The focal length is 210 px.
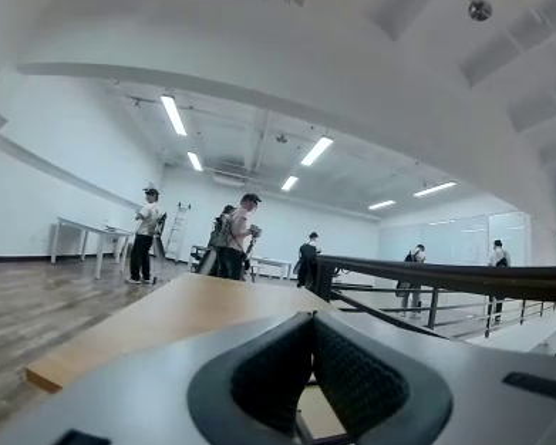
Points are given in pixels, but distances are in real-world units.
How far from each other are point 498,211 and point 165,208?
922.9cm

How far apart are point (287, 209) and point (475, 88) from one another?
204.51 inches

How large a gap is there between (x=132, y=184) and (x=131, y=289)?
10.556 ft

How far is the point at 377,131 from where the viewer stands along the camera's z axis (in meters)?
1.831

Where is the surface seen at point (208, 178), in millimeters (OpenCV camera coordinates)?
(-2147, -1323, 6457)

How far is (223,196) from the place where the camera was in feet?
21.432

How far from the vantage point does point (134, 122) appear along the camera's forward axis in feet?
14.455

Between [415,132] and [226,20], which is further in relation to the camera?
[415,132]

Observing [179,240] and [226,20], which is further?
[179,240]

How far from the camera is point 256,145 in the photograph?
17.839ft

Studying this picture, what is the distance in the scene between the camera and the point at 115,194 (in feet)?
15.070

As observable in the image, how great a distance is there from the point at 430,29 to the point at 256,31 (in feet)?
7.390

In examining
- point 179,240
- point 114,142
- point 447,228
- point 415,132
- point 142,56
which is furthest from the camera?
point 179,240

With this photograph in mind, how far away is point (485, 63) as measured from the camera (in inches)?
68.74

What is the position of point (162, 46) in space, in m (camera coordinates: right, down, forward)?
(-1.090, -1.533, 1.491)

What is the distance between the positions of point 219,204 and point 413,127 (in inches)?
221.96

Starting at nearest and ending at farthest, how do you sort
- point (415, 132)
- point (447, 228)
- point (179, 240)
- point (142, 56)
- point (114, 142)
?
1. point (142, 56)
2. point (415, 132)
3. point (114, 142)
4. point (447, 228)
5. point (179, 240)

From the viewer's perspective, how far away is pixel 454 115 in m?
2.054

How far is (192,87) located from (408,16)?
2535 mm

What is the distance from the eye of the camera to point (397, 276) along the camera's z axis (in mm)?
812

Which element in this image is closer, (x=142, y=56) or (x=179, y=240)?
(x=142, y=56)

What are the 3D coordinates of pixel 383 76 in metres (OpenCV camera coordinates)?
(1.112, -1.612, 1.865)

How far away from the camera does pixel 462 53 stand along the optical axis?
182.9 cm
